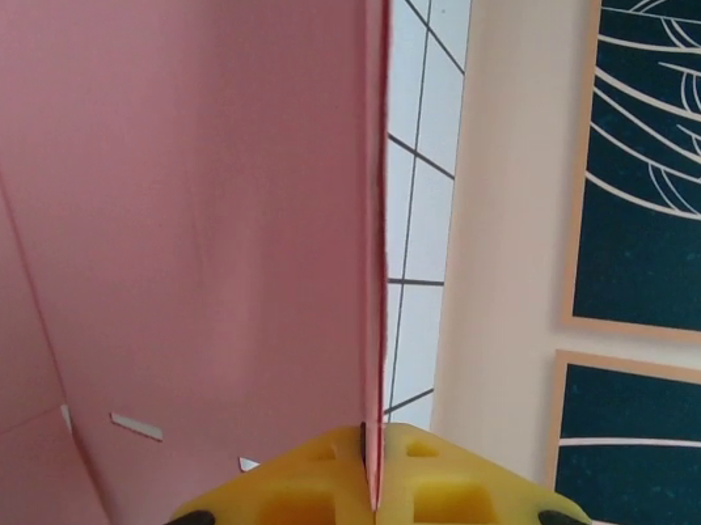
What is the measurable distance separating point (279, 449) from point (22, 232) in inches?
3.09

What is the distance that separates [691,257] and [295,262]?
0.45m

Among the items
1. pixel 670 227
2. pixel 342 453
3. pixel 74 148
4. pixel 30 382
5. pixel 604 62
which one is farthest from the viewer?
pixel 604 62

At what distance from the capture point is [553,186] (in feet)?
1.58

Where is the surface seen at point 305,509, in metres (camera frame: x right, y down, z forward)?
(-0.006, 0.034, 0.071)

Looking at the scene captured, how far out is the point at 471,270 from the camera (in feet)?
1.66

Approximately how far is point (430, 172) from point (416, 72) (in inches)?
3.20

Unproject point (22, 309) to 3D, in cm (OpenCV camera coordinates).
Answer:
(-7.9, 1.1, 12.5)

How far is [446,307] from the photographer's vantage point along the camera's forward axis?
49.8cm

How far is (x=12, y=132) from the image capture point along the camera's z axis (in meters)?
0.11

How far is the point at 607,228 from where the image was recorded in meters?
0.46

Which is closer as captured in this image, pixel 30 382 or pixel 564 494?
pixel 30 382

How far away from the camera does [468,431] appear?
0.50 m

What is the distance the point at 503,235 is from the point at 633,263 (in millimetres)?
116

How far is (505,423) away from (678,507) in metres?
0.15

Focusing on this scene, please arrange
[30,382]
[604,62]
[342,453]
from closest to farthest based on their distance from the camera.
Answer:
[342,453], [30,382], [604,62]

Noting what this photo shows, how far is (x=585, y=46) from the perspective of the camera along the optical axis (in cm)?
47.6

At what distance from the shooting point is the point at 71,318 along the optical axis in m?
0.12

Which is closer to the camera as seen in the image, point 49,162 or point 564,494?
point 49,162

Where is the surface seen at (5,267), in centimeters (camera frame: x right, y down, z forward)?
(-8.0, 0.1, 12.1)

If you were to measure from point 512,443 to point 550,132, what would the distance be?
0.971ft

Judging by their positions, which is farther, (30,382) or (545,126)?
(545,126)

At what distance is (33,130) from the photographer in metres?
0.11
